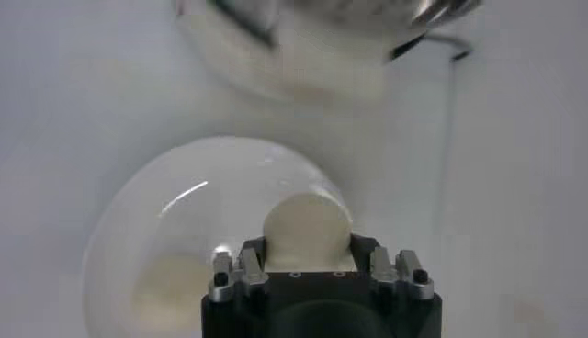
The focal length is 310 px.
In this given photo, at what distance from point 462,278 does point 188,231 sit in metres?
0.41

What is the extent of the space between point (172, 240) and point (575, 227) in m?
0.67

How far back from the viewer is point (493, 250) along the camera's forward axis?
0.49 meters

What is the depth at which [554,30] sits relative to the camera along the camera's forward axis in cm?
53.2

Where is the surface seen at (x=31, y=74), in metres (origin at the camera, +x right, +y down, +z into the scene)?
(-0.276, -0.101, 0.314)

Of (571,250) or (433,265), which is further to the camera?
(571,250)

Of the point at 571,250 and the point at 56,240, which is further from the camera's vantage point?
the point at 571,250

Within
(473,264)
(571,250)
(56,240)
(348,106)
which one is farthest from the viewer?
(571,250)

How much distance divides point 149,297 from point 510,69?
2.044 feet

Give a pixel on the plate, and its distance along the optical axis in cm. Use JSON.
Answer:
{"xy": [184, 201], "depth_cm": 34.1}

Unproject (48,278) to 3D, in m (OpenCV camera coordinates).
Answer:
(-0.254, 0.108, 0.308)

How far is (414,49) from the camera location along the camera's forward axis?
458mm

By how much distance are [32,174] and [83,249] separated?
0.09 meters

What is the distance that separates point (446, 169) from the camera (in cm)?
46.6

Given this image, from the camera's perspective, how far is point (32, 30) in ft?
1.04

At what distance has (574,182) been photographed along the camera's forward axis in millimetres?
542

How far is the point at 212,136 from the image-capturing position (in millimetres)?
366

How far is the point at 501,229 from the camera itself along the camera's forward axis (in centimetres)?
49.2
